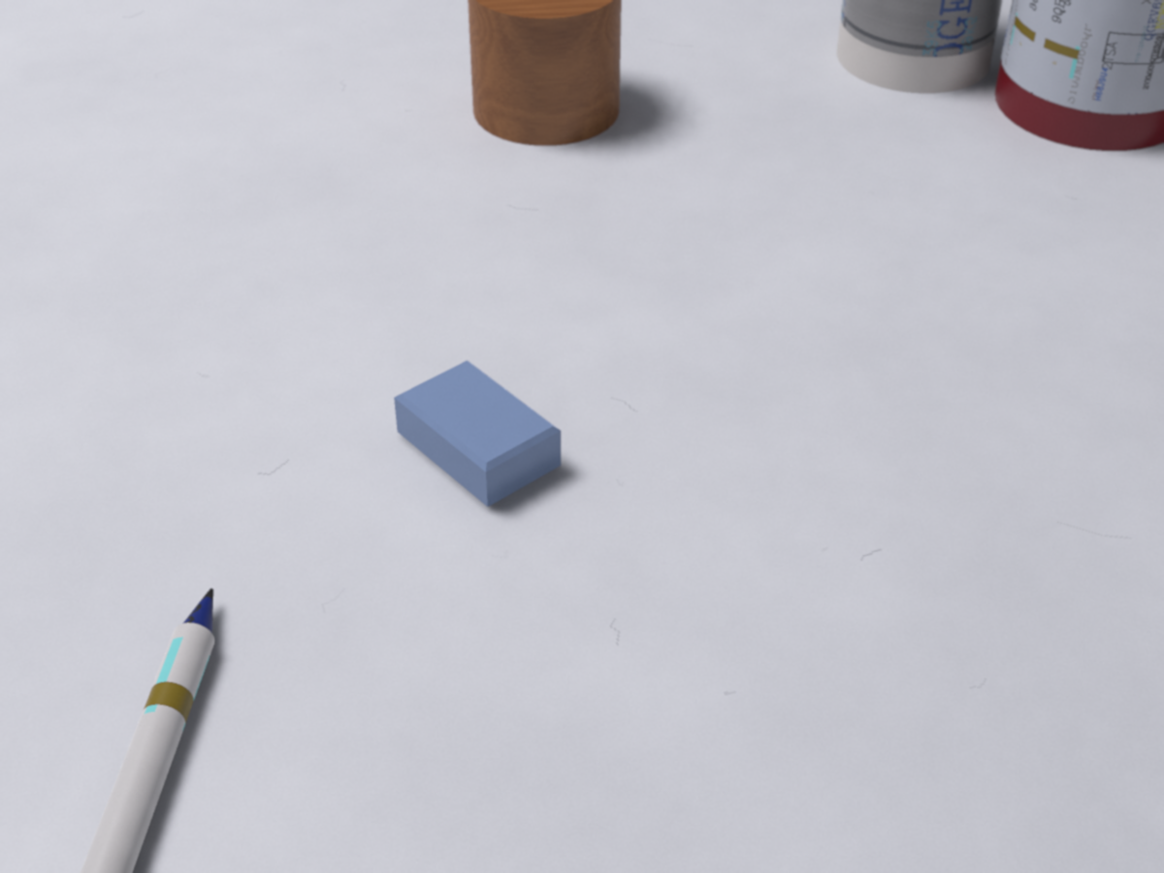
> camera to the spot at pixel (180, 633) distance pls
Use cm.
Approx. 37.1cm.
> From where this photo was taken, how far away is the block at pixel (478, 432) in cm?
Approx. 41.9cm.
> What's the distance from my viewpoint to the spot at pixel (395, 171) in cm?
Approx. 55.0cm.
